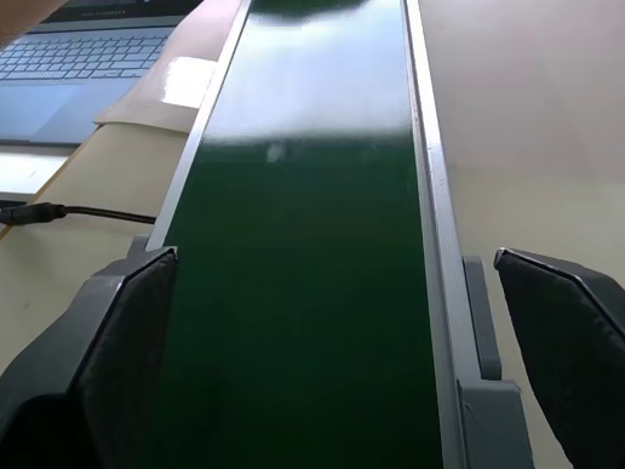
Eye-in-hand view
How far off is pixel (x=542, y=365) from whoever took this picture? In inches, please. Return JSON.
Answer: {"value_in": 3.5}
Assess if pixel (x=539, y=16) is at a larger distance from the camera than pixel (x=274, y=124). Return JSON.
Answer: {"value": true}
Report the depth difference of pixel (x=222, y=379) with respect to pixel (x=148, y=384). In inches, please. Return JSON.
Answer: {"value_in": 1.1}
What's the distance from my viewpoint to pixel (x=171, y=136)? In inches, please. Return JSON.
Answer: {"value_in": 11.4}
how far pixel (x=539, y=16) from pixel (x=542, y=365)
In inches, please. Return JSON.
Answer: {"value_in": 12.2}
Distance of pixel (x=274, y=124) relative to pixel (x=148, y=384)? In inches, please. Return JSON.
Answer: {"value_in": 4.8}
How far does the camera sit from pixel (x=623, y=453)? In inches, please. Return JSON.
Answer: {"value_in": 2.6}
